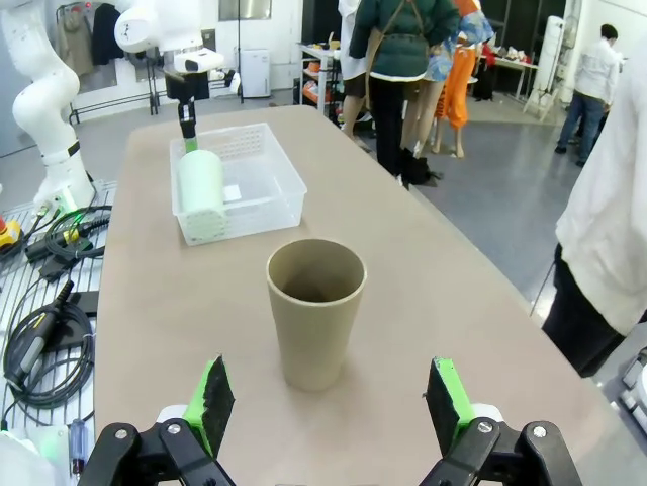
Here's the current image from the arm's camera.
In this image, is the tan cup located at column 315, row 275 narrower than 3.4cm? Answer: no
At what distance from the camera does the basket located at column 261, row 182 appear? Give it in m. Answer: approx. 0.737m
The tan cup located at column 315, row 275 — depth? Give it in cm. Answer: approx. 36.6cm
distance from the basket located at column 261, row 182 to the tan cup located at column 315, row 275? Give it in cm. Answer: approx. 42.6cm
